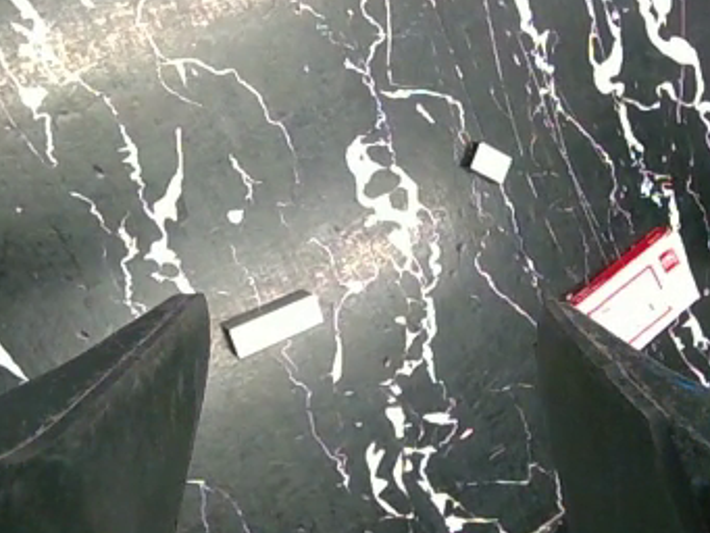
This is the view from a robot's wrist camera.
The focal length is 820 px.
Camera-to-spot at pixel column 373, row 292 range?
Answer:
13.3 in
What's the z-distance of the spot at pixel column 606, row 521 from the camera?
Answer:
4.1 in
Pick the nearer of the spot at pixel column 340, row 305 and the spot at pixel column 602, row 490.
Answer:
The spot at pixel column 602, row 490
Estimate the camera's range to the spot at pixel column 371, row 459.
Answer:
13.6 in
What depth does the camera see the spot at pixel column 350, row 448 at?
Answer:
13.5 in
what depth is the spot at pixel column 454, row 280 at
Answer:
13.9 in
